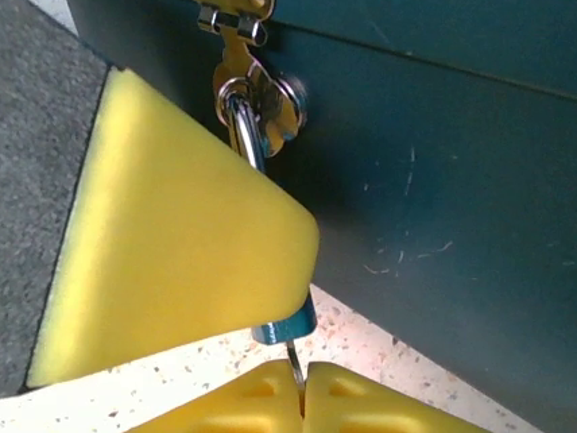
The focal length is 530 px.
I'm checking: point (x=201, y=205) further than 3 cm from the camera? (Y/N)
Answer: Y
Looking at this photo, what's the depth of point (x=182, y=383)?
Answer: The camera is 18 cm from point (x=182, y=383).
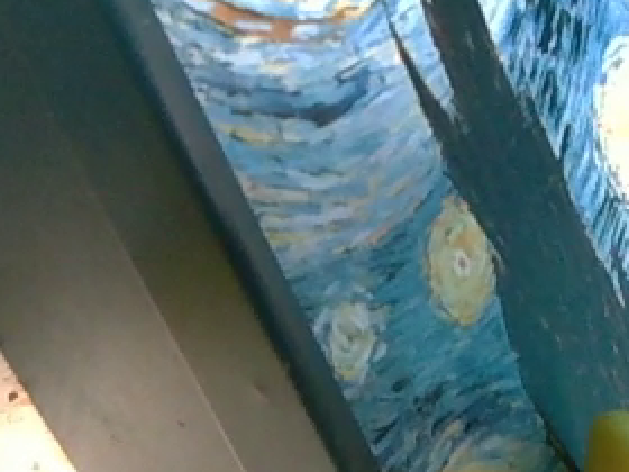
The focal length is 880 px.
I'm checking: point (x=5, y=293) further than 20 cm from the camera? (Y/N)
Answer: N
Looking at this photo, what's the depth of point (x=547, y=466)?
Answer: The camera is 10 cm from point (x=547, y=466).
